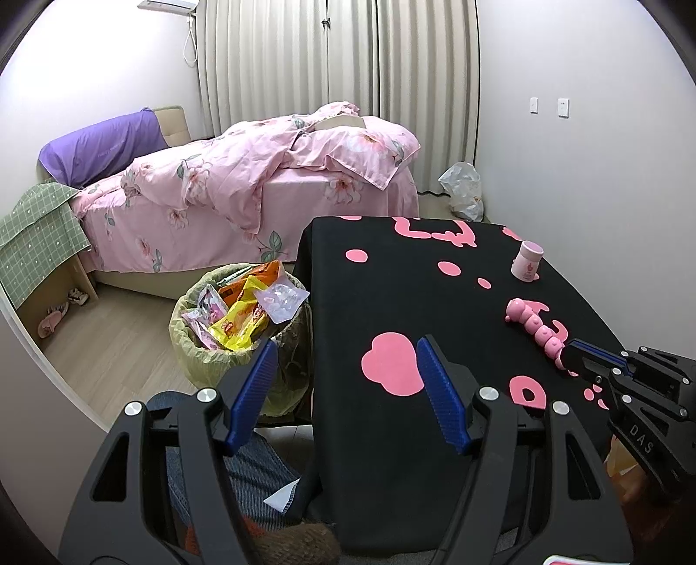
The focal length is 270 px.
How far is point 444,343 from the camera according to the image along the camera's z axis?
1.008 feet

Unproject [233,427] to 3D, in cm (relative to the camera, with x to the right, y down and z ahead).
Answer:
(-3.3, 4.4, 6.5)

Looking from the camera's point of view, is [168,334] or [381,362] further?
[168,334]

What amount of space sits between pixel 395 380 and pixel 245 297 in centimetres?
25.2

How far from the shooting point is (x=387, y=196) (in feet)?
2.162

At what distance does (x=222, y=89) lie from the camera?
2.001 meters

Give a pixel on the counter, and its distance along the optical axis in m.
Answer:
[435, 304], 0.368 m

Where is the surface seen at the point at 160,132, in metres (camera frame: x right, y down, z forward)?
(-1.554, -1.225, 1.607)

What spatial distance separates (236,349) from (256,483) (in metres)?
0.175

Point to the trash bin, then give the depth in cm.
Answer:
[235,330], 35.2 cm

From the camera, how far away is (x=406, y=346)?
30.3cm

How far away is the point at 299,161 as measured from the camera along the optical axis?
0.690 meters

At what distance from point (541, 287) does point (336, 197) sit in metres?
0.537

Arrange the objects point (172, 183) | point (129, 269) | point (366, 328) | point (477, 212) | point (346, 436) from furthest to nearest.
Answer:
point (477, 212), point (129, 269), point (172, 183), point (366, 328), point (346, 436)

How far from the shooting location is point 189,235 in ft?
2.746

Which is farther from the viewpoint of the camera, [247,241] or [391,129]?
[391,129]

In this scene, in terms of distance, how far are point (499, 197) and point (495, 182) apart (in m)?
0.150

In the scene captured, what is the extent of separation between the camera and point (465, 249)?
0.515m

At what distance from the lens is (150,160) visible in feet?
2.323
